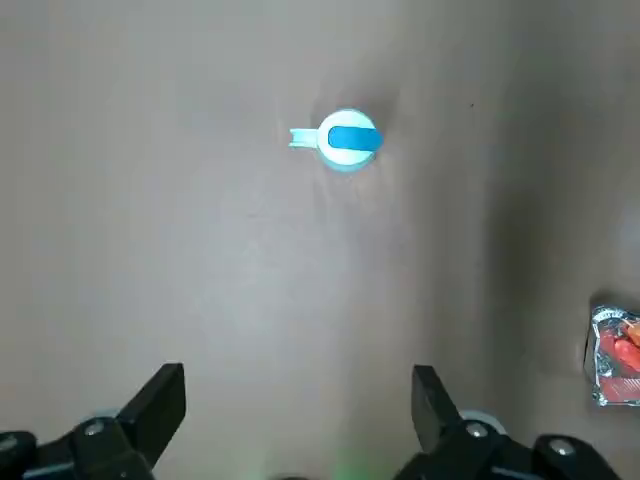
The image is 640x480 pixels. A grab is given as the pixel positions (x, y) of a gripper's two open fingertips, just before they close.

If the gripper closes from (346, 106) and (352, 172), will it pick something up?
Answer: Yes

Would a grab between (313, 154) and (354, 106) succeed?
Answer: Yes

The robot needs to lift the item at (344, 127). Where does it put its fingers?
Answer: [[310, 131], [387, 148]]

